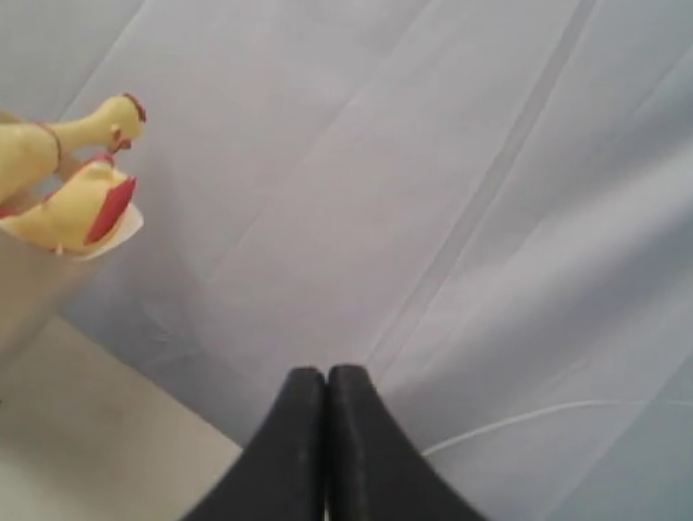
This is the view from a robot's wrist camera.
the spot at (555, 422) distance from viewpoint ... 870 millimetres
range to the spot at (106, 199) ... 362 millimetres
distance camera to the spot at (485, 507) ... 894 millimetres
